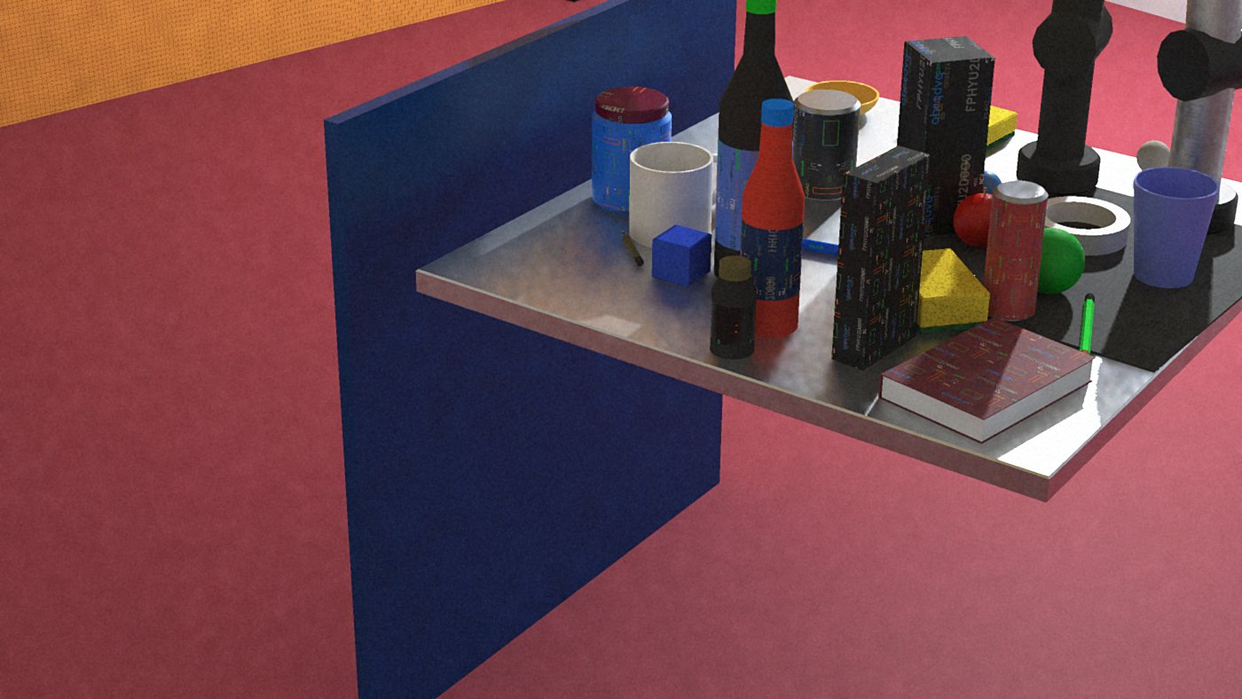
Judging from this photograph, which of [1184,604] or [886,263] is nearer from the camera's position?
[886,263]

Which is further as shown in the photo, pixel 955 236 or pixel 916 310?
pixel 955 236

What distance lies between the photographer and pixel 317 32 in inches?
187.77

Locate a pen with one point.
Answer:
[632, 249]

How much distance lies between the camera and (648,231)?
2210 millimetres

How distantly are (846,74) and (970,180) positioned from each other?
2467mm

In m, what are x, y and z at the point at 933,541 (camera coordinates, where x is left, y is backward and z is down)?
(-0.441, -2.920, 0.271)

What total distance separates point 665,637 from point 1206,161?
0.942 m

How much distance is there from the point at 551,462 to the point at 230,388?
843 mm

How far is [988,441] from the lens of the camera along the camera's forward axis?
1.850 meters

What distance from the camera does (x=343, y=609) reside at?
2756mm

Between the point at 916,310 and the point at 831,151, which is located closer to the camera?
the point at 916,310

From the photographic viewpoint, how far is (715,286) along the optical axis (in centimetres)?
196.9

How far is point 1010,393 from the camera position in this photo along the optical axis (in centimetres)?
187.7

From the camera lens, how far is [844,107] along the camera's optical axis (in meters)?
2.287

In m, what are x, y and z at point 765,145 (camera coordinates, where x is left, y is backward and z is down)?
(-0.136, -1.958, -0.192)

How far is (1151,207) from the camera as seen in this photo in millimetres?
2091

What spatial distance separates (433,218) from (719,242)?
36.1 cm
